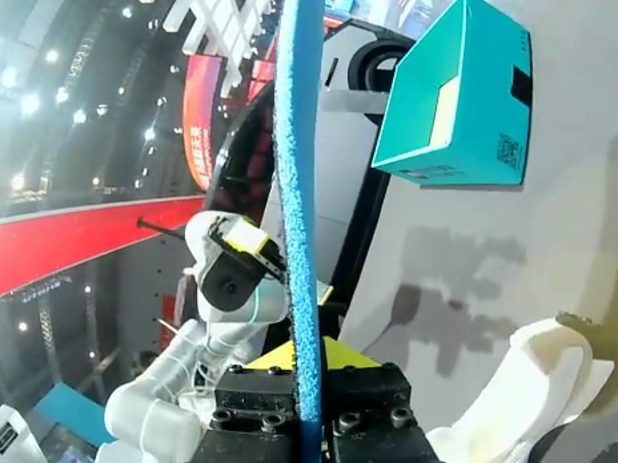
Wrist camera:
Based on this photo, what's the distance between the sneaker @ (520, 397) and the insole @ (296, 185)?
25.0 centimetres

Looking at this photo, what's the depth of the spot at pixel (452, 370)?
35.9 centimetres

I'd like the distance from the camera to the insole @ (296, 185).
6.9 centimetres

how about the sneaker @ (520, 397), is it farther than 9.2 centimetres from the camera
Yep

How much distance separates the camera from the spot at pixel (207, 165)?
560.3 centimetres

Is the spot at pixel (145, 431) in excess of 65 centimetres from the lens?
Nope

Depth to the spot at pixel (99, 401), please.
478.9 centimetres

which of the spot at pixel (143, 91) and the spot at pixel (352, 188) does the camera see from farther away
The spot at pixel (143, 91)

